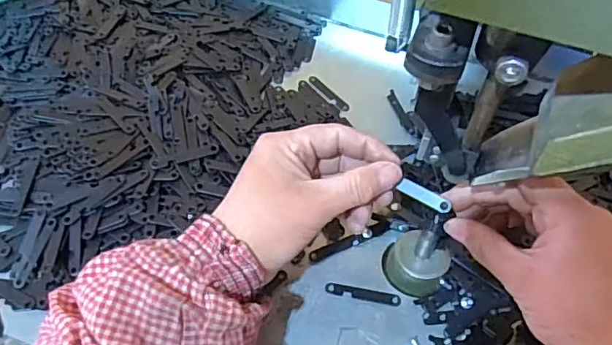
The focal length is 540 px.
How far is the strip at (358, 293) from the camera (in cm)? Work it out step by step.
Edges: (325, 287), (400, 301)
Physical size ≈ 5.4 cm
Size in pixels = √((400 − 325)² + (301 − 287)²) = 76 px
Distance from the camera = focal length × physical size / size in pixels = 540 × 5.4 / 76 = 38.4 cm
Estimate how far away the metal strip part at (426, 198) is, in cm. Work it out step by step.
Edges: (399, 182), (451, 210)
Physical size ≈ 3.6 cm
Size in pixels = √((451 − 399)² + (210 − 182)²) = 59 px
Distance from the camera = focal length × physical size / size in pixels = 540 × 3.6 / 59 = 32.9 cm
